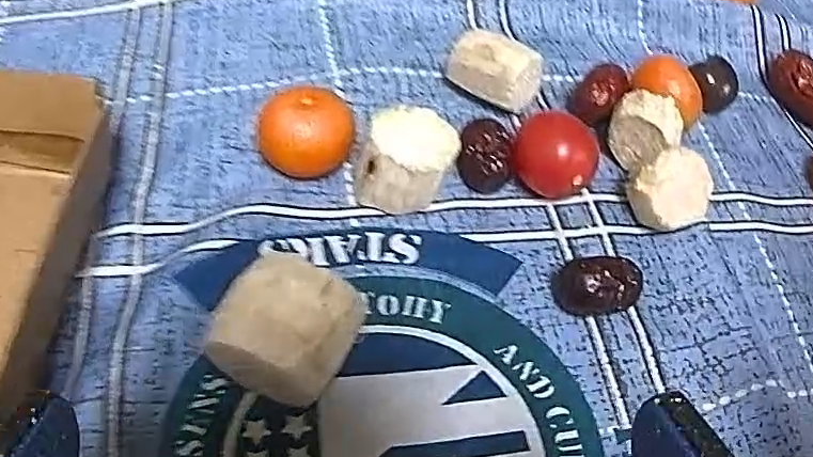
> Is the beige chunk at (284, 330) to the right of the red tomato at (558, 152) or to the left of it, in the image?
left
> Is the beige chunk narrow enough for the robot's fingers, which open to 8.3 centimeters?
Yep
> When the red tomato at (558, 152) is moved to the beige chunk, is the motion up or down in the image?
down
